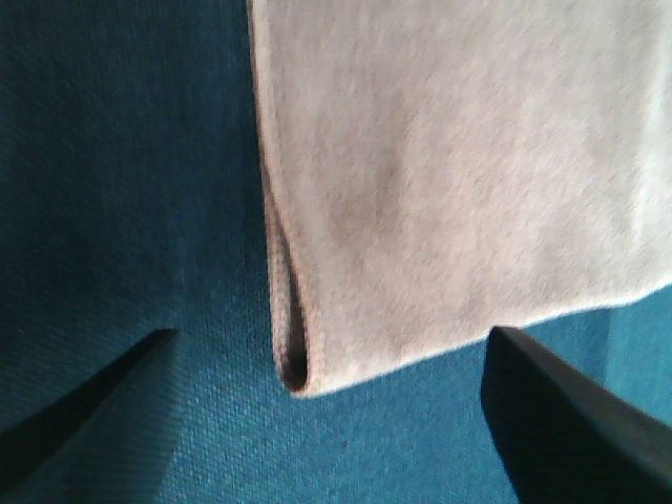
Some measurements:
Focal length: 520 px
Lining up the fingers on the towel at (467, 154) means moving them 47 millimeters to the right and 33 millimeters up.
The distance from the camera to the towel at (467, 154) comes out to 180 millimeters.
